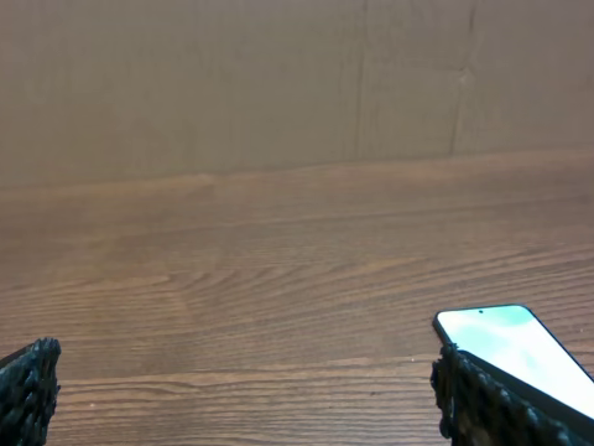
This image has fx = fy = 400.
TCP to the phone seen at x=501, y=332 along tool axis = 16.1 centimeters
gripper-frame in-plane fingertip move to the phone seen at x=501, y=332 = 18.7 centimeters to the right, 13.1 centimeters down
